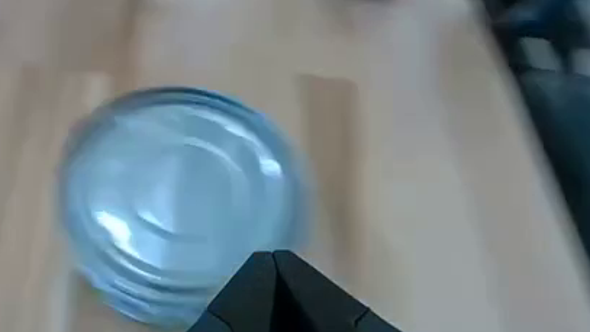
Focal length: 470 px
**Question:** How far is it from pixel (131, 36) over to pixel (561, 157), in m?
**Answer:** 0.242

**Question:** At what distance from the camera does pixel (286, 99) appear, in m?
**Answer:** 0.240

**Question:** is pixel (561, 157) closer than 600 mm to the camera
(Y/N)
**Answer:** Y

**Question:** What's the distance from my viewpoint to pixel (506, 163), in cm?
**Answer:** 26.4

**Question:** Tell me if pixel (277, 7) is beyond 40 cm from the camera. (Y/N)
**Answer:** N

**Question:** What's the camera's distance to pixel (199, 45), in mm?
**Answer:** 241

